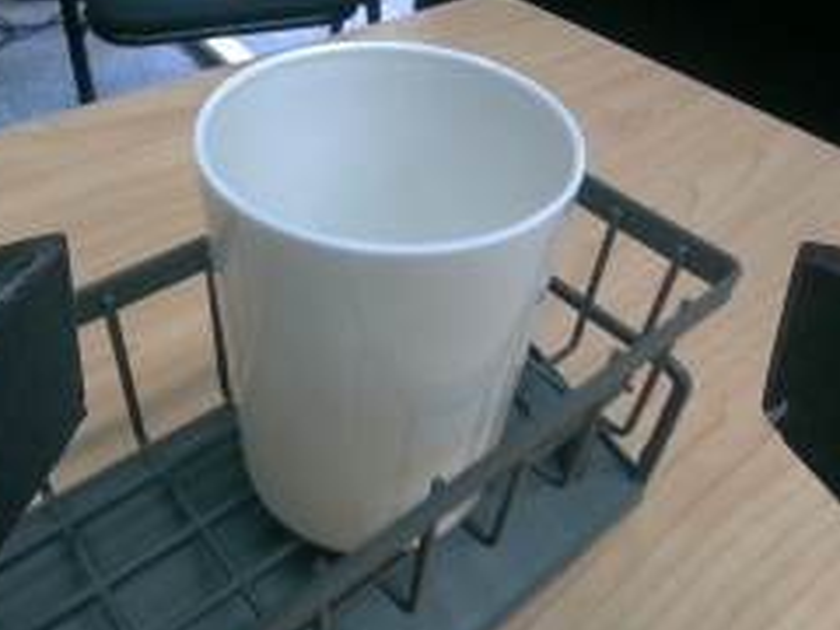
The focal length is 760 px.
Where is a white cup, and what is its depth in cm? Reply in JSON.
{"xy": [393, 155], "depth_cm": 18.5}
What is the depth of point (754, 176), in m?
0.400
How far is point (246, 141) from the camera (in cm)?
16.4
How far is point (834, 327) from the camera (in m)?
0.081
